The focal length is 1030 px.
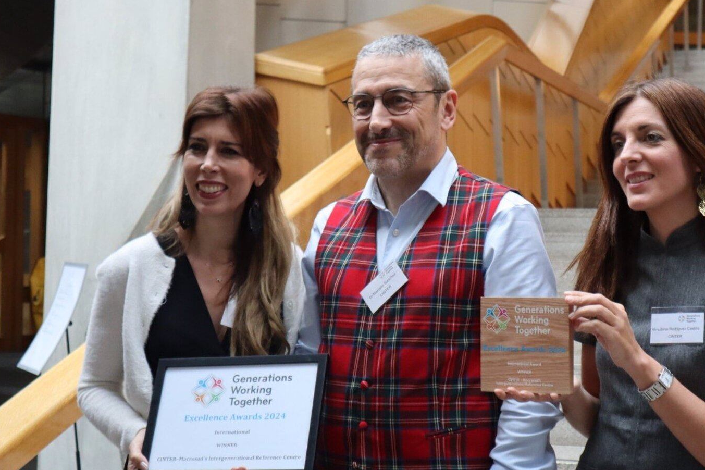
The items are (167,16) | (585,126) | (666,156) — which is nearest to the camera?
(666,156)

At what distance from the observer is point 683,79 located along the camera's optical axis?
6.15 ft

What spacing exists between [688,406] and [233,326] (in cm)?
90

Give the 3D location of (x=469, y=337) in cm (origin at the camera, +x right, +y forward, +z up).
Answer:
(22, 195, -20)

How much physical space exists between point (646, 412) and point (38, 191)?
45.6 feet

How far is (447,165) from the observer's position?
6.89ft

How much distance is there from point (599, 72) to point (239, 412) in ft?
31.2

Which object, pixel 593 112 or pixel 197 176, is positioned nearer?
pixel 197 176

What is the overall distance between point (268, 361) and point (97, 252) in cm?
383

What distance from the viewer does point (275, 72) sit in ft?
20.4

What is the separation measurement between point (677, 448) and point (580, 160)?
7.53 metres

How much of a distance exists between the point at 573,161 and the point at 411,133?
7346 millimetres

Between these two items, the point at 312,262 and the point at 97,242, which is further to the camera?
the point at 97,242

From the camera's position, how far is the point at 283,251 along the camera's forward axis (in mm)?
2152

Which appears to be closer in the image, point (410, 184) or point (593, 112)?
point (410, 184)

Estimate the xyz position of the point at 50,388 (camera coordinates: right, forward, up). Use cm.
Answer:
(-89, 310, -46)

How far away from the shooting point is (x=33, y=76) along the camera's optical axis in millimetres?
14843

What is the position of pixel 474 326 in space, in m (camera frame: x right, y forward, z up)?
(0.23, 1.96, -0.18)

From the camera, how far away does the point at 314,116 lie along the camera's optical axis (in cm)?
613

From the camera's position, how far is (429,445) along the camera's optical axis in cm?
194

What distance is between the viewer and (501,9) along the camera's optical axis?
10.5 meters

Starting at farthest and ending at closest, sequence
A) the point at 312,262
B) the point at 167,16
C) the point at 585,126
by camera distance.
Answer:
the point at 585,126
the point at 167,16
the point at 312,262

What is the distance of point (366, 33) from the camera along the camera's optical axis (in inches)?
292
